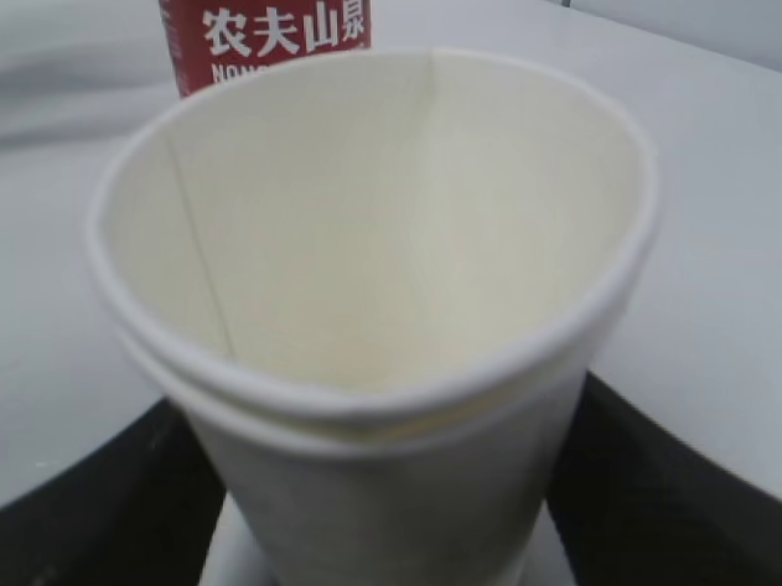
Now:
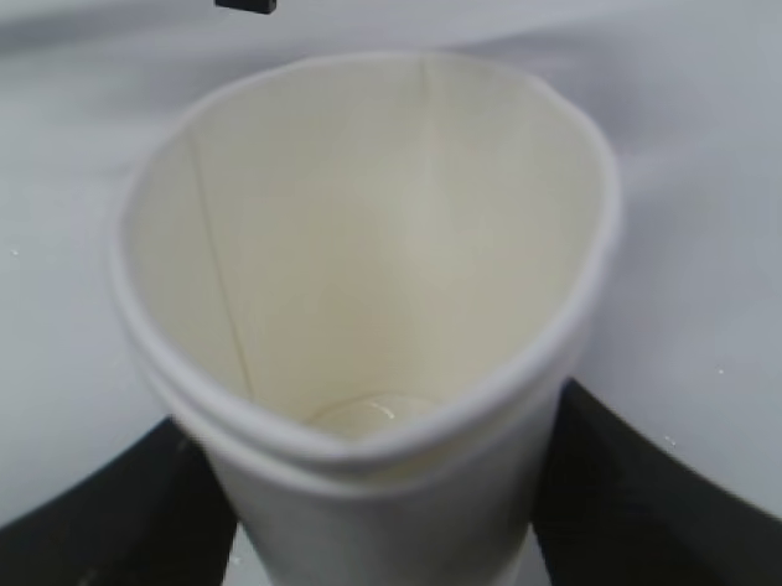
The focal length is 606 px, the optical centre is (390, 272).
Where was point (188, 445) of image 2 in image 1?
on the gripper
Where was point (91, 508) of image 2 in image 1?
on the gripper
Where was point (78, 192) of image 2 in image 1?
out of view
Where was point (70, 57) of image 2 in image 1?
out of view
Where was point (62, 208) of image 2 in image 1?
out of view
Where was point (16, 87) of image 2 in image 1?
out of view
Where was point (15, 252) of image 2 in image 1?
out of view
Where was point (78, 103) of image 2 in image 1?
out of view
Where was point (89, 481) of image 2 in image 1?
on the gripper
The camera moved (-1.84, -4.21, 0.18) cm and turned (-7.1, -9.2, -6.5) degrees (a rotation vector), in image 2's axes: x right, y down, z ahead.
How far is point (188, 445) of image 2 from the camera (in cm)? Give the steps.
In image 1: it moves with the camera, so can't triangulate
Depth by eye ≈ 8.7 cm
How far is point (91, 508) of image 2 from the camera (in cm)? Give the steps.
In image 1: it moves with the camera, so can't triangulate
Depth by eye ≈ 7.2 cm
